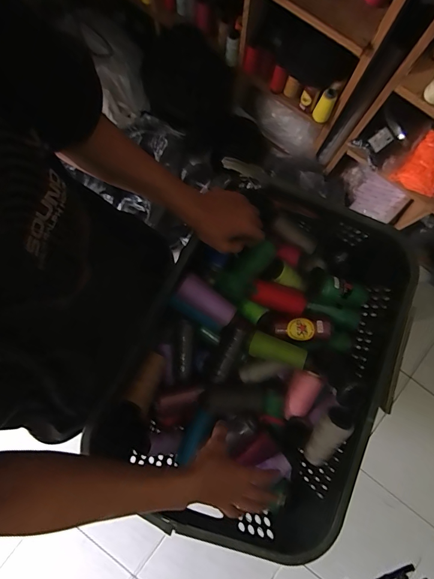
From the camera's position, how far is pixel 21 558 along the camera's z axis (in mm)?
1279

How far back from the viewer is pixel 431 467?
1.36 meters

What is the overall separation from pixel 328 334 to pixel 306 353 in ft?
0.19

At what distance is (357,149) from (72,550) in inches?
65.14

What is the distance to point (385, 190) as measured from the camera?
130.5cm

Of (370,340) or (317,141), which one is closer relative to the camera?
(370,340)

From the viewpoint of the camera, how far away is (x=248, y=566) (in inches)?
49.64

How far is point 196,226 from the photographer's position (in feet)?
1.76

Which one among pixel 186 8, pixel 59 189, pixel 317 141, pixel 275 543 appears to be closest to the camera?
pixel 59 189

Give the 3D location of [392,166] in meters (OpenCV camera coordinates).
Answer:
(0.527, -0.369, 1.067)

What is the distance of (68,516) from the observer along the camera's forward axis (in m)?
0.38

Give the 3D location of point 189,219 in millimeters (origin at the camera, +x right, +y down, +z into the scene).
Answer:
(-41, -104, 528)

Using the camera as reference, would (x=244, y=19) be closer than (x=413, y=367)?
Yes

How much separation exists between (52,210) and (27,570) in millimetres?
1537

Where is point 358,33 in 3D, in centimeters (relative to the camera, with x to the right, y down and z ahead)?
(33.3, -60.3, 83.2)

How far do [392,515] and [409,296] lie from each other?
113.0cm

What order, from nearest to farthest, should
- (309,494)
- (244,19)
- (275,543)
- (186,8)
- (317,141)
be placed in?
1. (275,543)
2. (309,494)
3. (244,19)
4. (186,8)
5. (317,141)

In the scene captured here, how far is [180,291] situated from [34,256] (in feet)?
1.16

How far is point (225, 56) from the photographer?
3.689 feet

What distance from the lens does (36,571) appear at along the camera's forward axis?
4.132 feet

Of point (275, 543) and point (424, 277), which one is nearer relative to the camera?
point (275, 543)

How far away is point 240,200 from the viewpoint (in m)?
0.55

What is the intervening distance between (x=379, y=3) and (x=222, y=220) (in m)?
0.73
